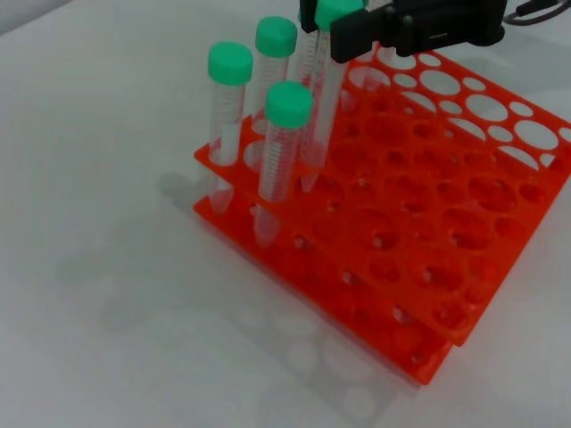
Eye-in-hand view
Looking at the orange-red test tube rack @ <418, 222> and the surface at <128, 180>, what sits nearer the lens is the orange-red test tube rack @ <418, 222>.
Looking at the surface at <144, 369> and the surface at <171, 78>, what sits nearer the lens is the surface at <144, 369>.
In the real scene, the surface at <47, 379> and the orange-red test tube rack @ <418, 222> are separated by eight inches, point to point.
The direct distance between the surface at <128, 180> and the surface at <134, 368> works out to five inches.
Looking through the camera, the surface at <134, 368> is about eleven inches away.
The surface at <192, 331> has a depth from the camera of eleven inches.
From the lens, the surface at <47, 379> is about ten inches away.
